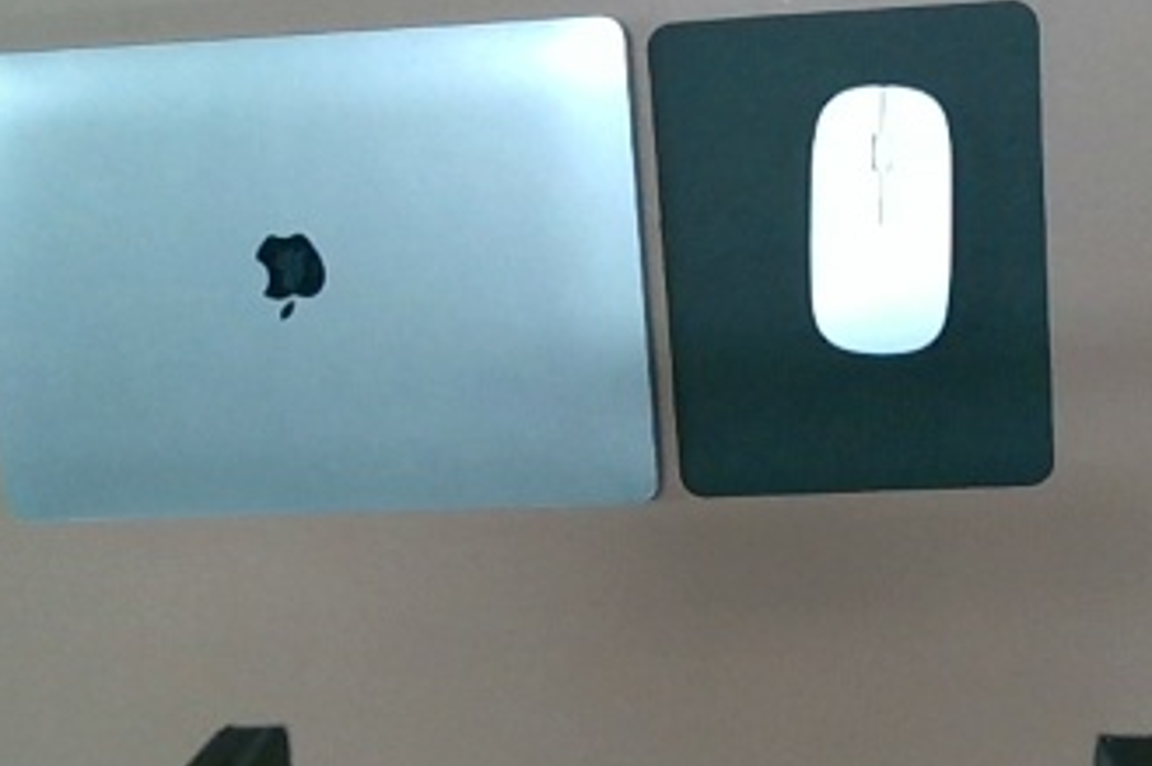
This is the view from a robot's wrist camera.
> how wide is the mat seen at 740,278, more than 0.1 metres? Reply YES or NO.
YES
